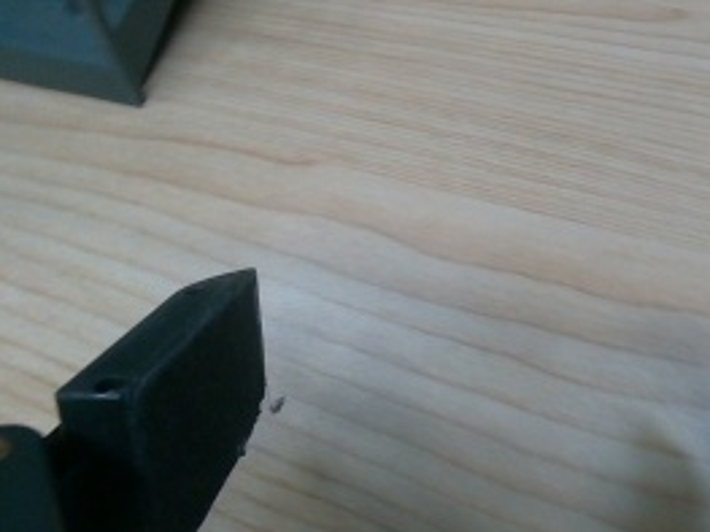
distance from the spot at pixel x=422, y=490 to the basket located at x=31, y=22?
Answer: About 16.3 centimetres
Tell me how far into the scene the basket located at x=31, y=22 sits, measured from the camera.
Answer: About 17.6 centimetres
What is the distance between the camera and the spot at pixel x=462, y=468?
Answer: About 10.6 centimetres
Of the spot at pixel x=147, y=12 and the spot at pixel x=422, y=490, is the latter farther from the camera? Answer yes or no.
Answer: No
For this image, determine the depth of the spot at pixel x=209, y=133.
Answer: About 16.6 centimetres
